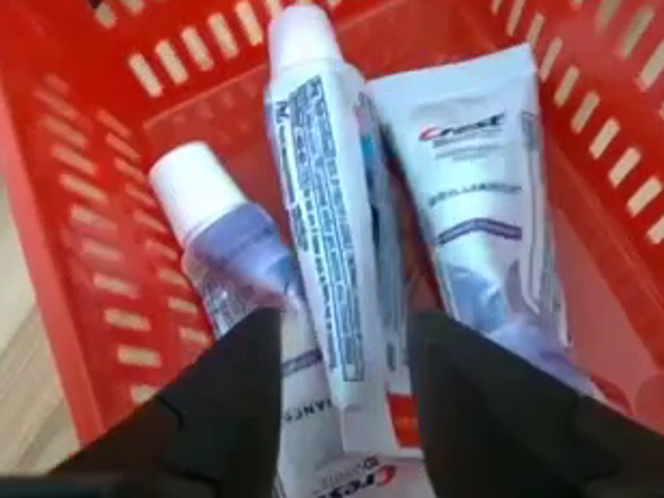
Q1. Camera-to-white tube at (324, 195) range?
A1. 13.4 centimetres from the camera.

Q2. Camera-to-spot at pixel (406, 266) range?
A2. 14.8 centimetres from the camera.

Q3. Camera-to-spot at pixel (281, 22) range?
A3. 15.6 centimetres from the camera.

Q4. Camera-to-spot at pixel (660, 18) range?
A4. 11.4 centimetres from the camera.

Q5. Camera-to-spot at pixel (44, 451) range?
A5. 15.4 centimetres from the camera.

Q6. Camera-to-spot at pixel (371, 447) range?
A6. 12.5 centimetres from the camera.

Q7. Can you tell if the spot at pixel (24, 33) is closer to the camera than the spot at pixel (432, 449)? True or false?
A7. false

